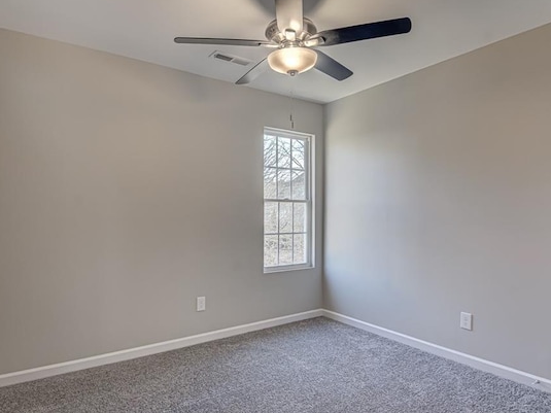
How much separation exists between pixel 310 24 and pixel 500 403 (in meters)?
2.58

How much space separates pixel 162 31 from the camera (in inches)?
102

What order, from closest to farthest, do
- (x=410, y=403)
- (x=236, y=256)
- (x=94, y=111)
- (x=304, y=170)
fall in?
(x=410, y=403) → (x=94, y=111) → (x=236, y=256) → (x=304, y=170)

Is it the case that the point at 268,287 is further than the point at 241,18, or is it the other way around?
the point at 268,287

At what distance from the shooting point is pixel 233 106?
11.8 ft

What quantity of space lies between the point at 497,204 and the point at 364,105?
1648mm

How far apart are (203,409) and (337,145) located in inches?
114

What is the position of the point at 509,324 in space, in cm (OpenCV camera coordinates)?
(167, 85, 266)

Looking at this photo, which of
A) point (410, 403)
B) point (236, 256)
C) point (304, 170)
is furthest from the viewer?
point (304, 170)

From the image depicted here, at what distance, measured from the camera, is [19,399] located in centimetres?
232

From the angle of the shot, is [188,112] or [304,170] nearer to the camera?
[188,112]

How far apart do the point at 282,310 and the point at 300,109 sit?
7.16 feet

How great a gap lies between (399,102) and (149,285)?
276 cm

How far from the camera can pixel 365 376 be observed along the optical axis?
2.69m

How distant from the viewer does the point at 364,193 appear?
3.81m

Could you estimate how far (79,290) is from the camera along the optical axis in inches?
109

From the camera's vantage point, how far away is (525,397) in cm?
239

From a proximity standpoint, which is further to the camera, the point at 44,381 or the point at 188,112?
the point at 188,112

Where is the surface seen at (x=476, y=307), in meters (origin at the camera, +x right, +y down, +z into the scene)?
(1.54, 0.78, 2.86)

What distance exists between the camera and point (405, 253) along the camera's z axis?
3398 millimetres

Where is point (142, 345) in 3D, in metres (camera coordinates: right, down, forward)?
(-1.10, 1.15, 3.04)

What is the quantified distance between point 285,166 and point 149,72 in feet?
5.45

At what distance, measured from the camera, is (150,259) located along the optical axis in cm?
309
